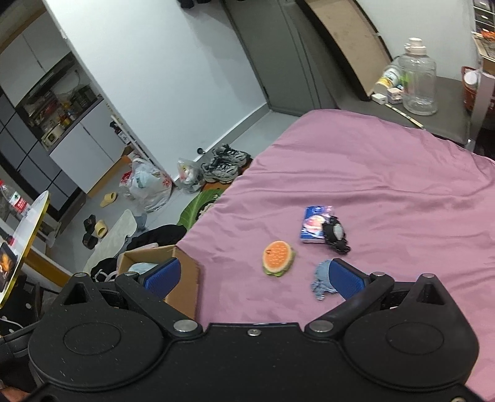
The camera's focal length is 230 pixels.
1. Left or right: which direction should I push the black wristwatch to close its gap with the photo's centre line?
left
2. If you faced the camera, which of your ears, right or left, would be nearer to the black wristwatch?
left
